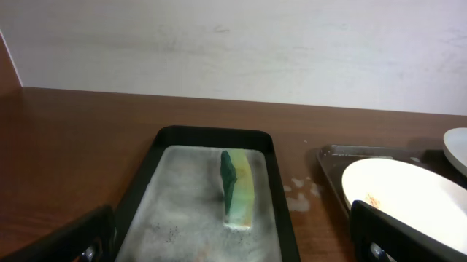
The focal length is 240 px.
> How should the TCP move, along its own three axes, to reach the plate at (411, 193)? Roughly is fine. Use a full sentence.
Shift 10 inches to the right, 6 inches down and 8 inches forward.
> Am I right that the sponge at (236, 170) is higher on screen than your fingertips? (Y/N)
Y.
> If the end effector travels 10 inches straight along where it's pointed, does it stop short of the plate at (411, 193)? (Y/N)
N
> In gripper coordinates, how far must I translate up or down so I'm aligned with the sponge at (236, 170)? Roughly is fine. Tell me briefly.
Move 4 inches down.
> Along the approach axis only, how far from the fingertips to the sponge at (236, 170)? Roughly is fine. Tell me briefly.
Roughly 7 inches.
